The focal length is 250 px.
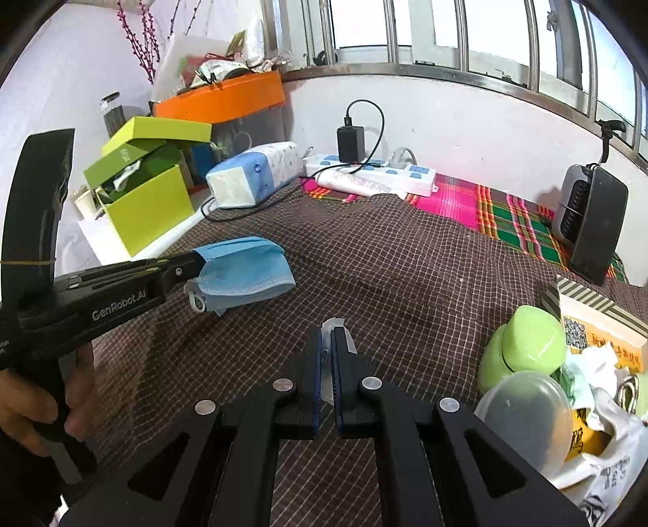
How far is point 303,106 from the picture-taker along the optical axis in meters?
0.487

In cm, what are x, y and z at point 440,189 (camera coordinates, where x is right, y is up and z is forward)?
(20.5, 14.4, 38.2)

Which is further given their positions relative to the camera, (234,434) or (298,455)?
(298,455)

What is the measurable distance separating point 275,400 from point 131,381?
20.2 centimetres

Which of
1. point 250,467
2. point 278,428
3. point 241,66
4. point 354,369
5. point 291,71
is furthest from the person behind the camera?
point 291,71

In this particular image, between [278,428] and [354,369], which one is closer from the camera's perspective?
[278,428]

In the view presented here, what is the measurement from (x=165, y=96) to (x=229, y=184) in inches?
13.67

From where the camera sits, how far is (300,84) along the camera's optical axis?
45.1 cm

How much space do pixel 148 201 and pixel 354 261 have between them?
33.0 cm

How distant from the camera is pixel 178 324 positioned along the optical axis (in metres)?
0.214

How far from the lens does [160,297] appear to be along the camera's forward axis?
0.107 meters

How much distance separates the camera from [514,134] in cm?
29.9

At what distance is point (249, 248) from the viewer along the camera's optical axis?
0.188 m

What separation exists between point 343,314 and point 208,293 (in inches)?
4.36

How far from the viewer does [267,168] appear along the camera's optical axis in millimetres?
334

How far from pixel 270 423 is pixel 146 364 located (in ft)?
0.623

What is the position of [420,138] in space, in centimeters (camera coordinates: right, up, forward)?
(19.3, 26.3, 41.1)

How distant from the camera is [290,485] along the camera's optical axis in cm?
11.3

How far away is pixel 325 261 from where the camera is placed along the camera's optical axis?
0.255 m

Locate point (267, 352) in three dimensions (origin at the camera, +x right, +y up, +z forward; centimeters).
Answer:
(-4.4, -6.4, 18.9)

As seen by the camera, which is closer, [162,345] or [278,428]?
[278,428]

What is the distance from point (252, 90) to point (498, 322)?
0.502 meters

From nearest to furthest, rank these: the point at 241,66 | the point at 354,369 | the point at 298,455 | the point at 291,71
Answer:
the point at 354,369 → the point at 298,455 → the point at 241,66 → the point at 291,71
